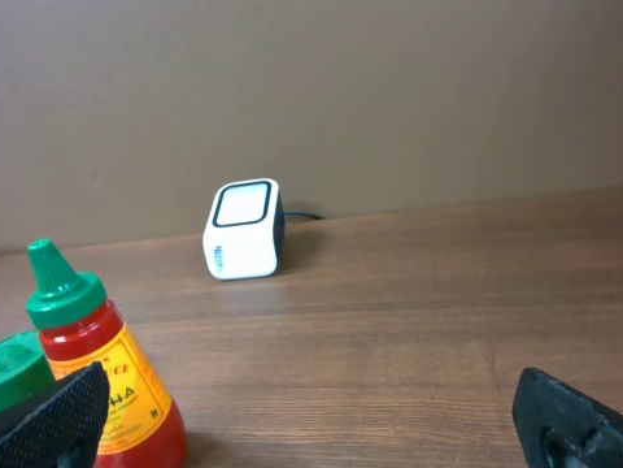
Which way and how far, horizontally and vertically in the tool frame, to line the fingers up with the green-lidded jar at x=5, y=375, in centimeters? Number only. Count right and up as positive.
(-21.6, -14.2)
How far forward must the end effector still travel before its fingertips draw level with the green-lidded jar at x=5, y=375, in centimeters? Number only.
15.2
